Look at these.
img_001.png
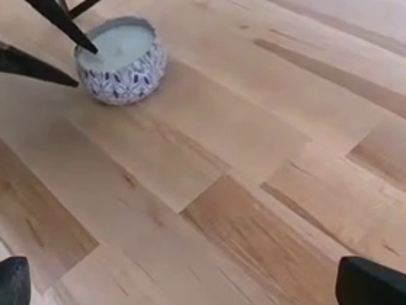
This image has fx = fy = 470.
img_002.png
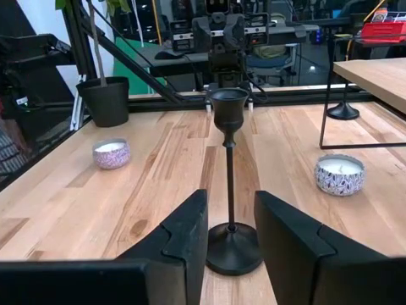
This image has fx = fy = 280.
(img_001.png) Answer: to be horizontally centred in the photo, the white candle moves right.
